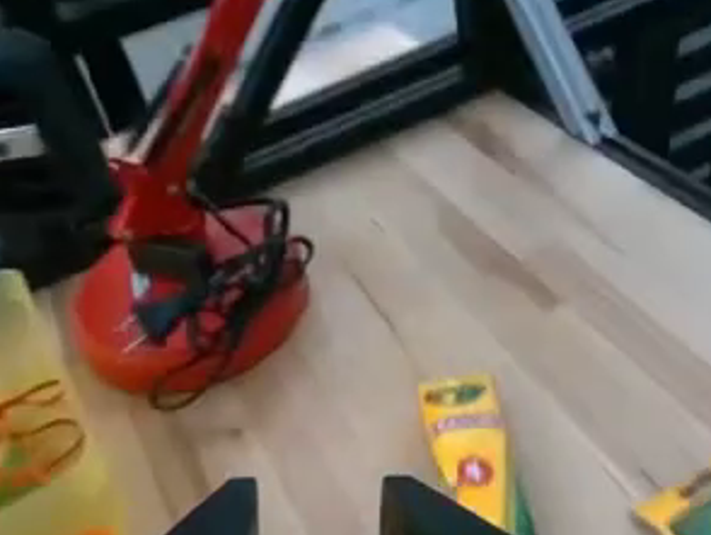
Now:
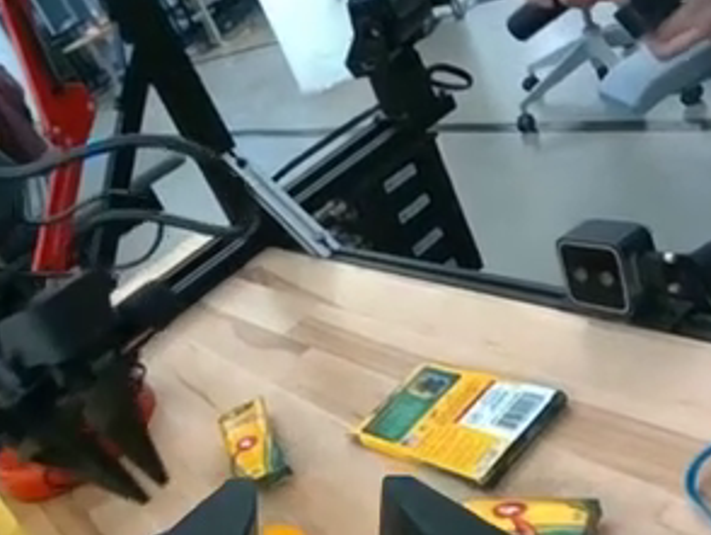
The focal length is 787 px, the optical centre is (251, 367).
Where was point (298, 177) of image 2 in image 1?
out of view
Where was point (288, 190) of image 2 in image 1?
[558, 8]
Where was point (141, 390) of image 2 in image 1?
[297, 282]
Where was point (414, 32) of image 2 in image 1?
out of view
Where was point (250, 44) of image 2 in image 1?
out of view
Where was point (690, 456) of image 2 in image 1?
out of view
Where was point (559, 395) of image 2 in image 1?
out of view
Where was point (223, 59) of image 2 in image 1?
out of view
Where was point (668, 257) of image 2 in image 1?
out of view
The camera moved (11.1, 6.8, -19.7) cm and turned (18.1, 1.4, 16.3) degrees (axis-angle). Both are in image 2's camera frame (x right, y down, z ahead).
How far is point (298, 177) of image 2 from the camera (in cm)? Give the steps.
In image 1: out of view, so can't triangulate
Depth by eye ≈ 87.8 cm
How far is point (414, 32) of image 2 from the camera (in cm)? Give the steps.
In image 1: out of view, so can't triangulate
Depth by eye ≈ 82.9 cm
